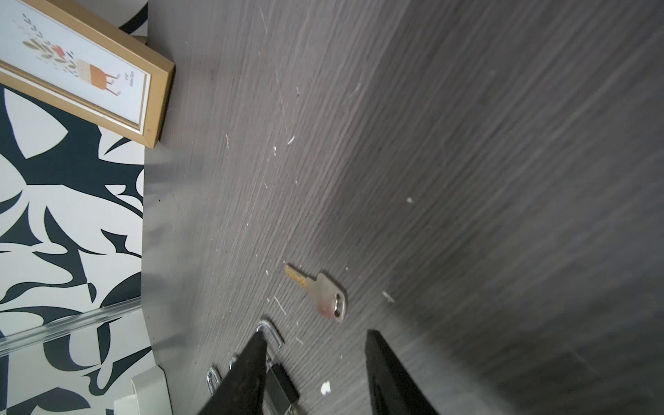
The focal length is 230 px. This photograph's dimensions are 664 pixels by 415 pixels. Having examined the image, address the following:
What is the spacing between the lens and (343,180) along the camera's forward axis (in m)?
0.117

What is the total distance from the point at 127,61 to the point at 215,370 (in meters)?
0.358

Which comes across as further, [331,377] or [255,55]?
[255,55]

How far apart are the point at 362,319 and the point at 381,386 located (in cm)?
4.4

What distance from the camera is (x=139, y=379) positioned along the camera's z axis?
575mm

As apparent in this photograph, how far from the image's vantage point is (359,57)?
0.104 metres

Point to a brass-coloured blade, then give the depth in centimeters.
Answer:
(325, 296), 13.5 centimeters

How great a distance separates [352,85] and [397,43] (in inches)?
0.94

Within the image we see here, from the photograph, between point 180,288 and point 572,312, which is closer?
point 572,312

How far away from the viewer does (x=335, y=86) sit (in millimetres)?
115

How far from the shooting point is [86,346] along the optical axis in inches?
27.50

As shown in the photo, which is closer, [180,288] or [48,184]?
[180,288]

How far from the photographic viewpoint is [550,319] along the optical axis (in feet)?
0.224

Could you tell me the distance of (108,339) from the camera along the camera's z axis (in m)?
0.731

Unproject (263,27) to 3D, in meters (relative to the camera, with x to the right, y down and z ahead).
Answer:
(-0.034, -0.111, 0.150)

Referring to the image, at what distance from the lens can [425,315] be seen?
95 mm

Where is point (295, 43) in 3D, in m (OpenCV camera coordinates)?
(-0.012, -0.088, 0.131)

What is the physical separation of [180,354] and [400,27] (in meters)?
0.548
